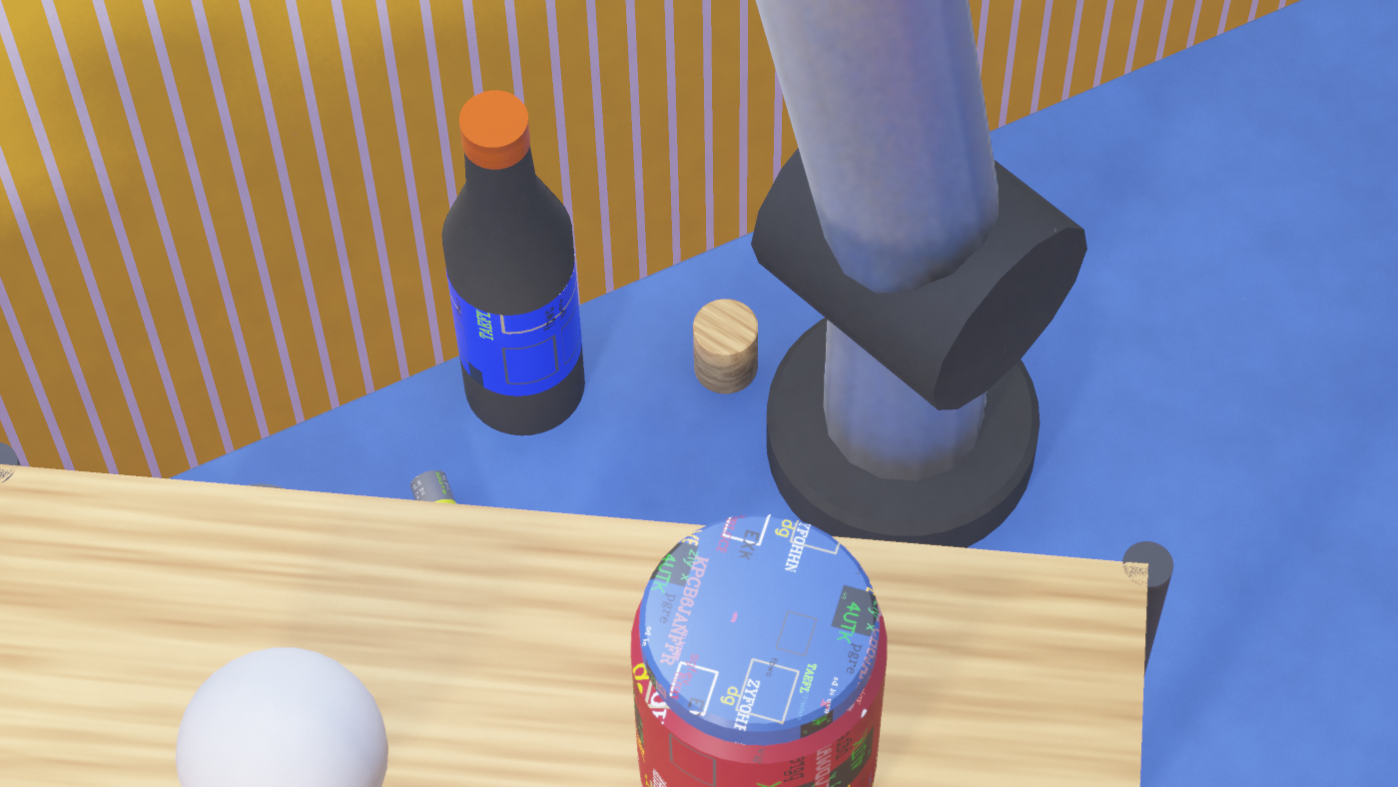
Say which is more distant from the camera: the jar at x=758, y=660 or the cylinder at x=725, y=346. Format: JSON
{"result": "cylinder"}
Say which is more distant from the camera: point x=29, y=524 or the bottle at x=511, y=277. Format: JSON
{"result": "bottle at x=511, y=277"}
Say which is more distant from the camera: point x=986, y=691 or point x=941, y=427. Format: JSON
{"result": "point x=941, y=427"}
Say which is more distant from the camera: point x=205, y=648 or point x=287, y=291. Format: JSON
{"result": "point x=287, y=291"}
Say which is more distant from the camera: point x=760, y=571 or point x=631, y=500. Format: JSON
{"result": "point x=631, y=500"}
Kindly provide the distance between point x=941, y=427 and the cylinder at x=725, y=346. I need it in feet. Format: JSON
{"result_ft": 0.4}
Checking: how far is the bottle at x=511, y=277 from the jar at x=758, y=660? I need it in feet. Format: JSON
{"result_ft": 1.5}
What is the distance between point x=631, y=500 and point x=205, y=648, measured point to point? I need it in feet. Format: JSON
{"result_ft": 1.4}
